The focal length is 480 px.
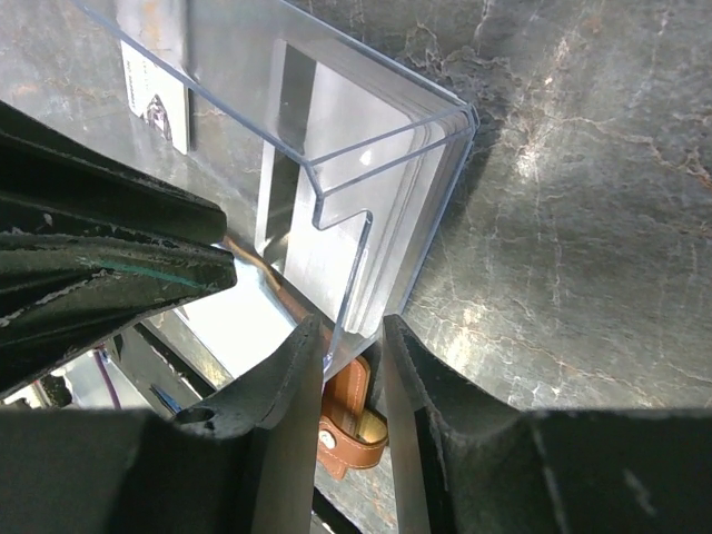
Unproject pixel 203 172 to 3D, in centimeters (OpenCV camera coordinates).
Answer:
(-7.7, -4.7, 24.2)

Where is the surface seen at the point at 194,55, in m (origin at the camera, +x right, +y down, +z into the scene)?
(-0.069, -0.090, 0.204)

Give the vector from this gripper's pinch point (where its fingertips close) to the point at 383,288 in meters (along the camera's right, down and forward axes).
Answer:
(0.011, -0.010, 0.021)

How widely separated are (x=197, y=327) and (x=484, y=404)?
0.911 feet

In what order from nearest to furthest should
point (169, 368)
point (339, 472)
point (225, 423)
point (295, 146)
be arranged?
1. point (225, 423)
2. point (295, 146)
3. point (339, 472)
4. point (169, 368)

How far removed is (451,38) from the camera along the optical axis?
126 millimetres

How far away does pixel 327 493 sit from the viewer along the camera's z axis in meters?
0.308

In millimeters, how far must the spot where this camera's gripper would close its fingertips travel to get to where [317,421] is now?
39

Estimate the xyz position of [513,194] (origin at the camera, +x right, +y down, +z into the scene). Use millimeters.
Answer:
(44, -20, 133)

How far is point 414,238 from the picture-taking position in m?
0.158

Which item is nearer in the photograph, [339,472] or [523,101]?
[523,101]

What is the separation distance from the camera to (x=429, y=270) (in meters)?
0.167

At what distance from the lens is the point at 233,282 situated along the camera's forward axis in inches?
5.56

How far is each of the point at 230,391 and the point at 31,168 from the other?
0.239ft

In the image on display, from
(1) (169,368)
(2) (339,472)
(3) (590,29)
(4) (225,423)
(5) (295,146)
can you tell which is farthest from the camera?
(1) (169,368)

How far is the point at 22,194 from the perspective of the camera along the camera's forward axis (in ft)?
0.374

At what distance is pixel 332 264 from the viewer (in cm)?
19.7

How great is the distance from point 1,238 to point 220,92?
13.1 cm

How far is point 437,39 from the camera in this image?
129 mm

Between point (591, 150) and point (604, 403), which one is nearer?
point (591, 150)

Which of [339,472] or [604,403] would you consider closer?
[604,403]

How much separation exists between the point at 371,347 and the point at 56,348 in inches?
4.67

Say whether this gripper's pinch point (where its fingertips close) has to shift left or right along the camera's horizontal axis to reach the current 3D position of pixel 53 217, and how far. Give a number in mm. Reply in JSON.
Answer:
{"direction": "left", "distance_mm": 64}

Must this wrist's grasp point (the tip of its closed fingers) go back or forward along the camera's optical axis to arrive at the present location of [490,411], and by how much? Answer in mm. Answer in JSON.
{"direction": "back", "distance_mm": 74}

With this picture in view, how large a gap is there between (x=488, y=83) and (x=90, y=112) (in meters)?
0.285

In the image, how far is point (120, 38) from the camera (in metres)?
0.231

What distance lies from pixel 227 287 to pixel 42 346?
49 mm
